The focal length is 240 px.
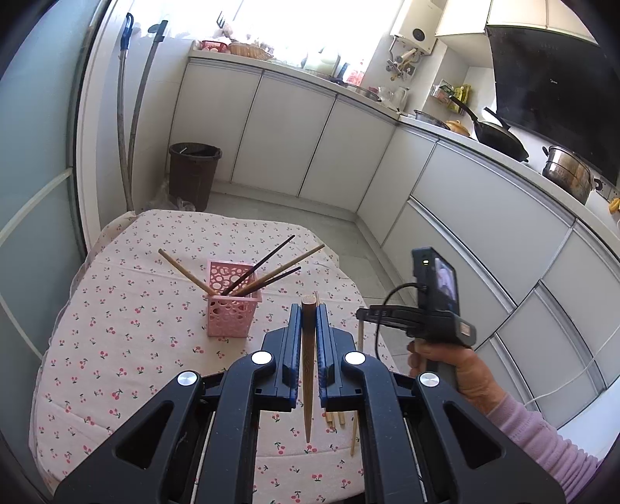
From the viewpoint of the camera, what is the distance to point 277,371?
77 mm

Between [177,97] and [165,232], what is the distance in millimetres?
905

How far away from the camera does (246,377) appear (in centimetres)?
6.8

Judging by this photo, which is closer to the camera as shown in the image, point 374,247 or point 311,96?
point 311,96

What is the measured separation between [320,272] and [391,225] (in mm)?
748

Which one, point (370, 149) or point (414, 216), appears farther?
point (370, 149)

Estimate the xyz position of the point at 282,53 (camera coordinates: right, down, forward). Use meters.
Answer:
(-0.197, -1.440, 1.264)

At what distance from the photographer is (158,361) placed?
26.6 centimetres

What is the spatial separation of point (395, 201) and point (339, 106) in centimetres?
58.9

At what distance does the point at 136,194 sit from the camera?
78.1 cm

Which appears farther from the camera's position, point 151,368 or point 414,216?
point 414,216

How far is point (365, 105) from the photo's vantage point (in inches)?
43.44

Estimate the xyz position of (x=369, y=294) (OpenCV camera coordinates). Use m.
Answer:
(0.261, 0.179, 1.025)

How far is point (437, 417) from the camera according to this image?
0.159 ft

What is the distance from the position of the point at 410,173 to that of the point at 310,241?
2.422ft

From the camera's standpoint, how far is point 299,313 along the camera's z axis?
112mm

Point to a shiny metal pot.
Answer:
[567, 172]

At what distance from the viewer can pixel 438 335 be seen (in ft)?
0.680
